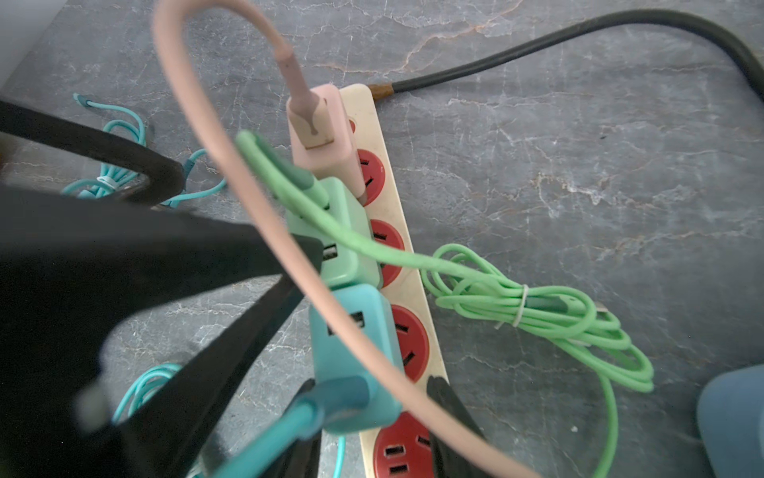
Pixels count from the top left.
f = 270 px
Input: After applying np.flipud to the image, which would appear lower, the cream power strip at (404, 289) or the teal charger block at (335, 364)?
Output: The cream power strip
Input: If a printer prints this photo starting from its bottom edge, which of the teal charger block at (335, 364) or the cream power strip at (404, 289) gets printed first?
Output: The teal charger block
